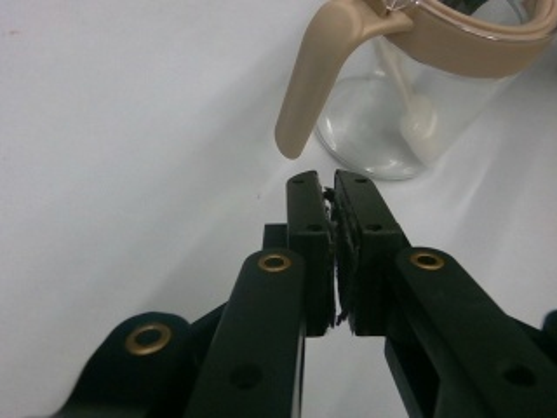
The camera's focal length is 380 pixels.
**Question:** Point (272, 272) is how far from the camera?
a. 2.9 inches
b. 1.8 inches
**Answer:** a

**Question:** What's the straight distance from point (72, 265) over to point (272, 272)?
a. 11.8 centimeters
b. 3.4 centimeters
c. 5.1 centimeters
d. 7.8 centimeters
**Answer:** a

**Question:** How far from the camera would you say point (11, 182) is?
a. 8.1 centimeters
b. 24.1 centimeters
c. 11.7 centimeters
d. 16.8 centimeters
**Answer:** d

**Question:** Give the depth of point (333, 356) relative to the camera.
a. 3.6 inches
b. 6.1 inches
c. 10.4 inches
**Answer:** b

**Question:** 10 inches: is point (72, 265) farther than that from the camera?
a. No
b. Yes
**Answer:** a

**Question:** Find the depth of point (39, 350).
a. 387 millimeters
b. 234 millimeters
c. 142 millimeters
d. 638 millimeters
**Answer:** c

